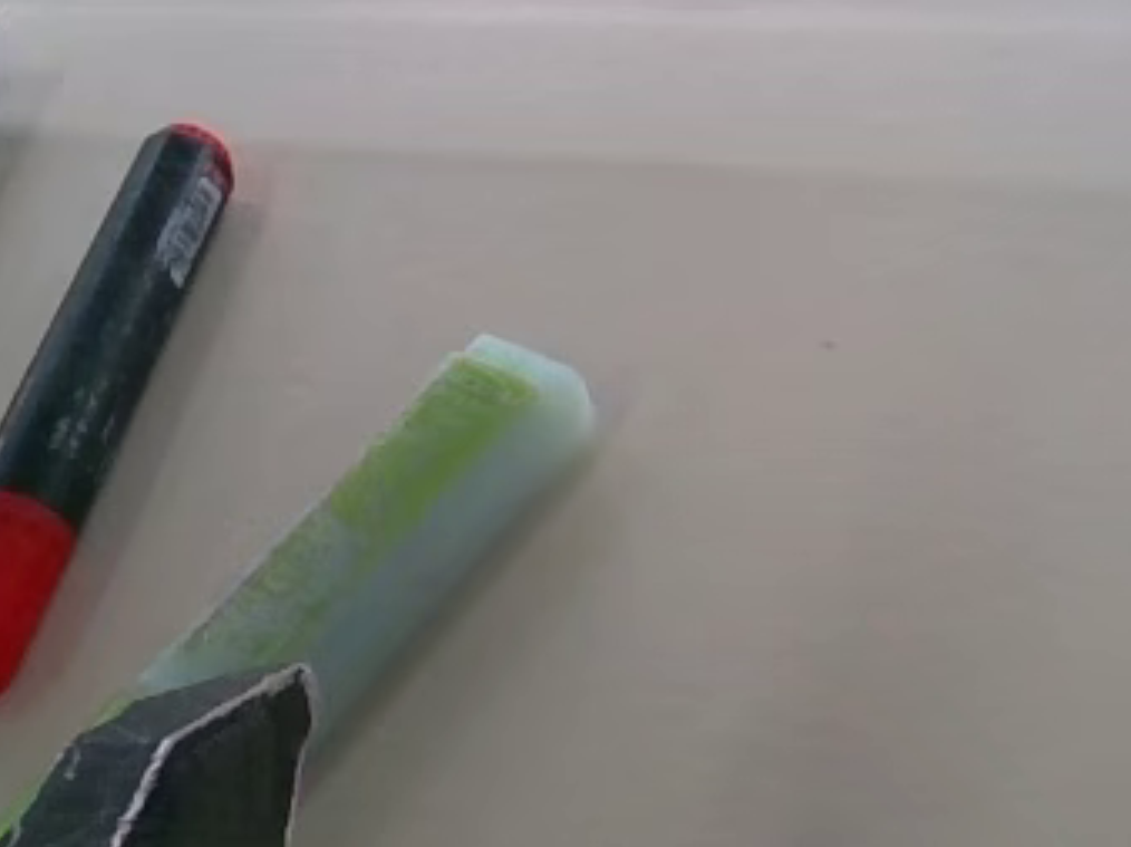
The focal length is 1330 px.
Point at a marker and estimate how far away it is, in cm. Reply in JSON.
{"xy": [68, 420], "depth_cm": 21.3}
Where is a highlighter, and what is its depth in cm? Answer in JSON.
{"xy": [369, 560], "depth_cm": 18.6}
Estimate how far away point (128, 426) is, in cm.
22.3
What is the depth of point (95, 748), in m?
0.076
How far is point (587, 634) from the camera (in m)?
0.180
